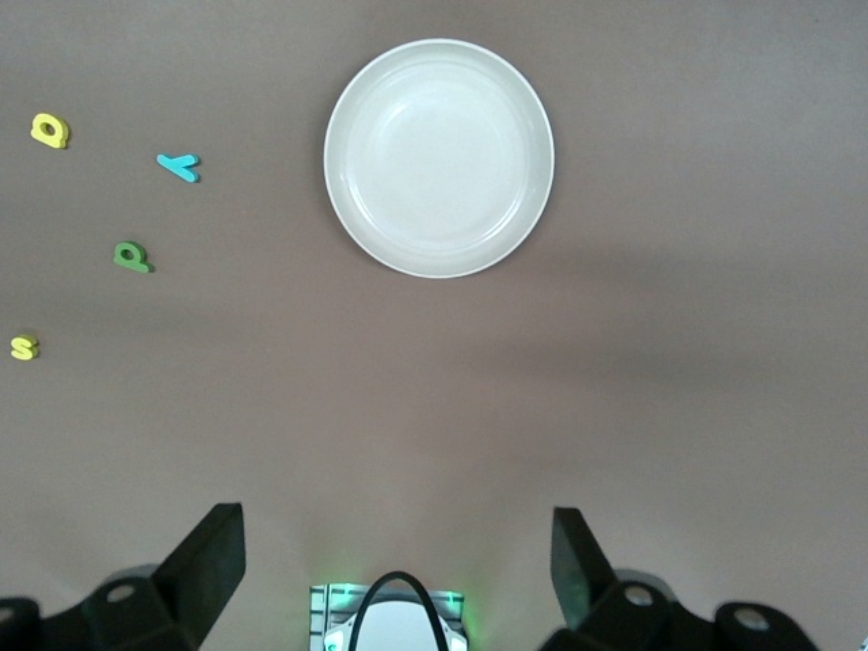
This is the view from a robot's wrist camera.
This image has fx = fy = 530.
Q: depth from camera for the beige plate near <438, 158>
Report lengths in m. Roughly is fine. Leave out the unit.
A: 0.47
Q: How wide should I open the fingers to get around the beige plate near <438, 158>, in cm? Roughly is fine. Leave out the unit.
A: 20
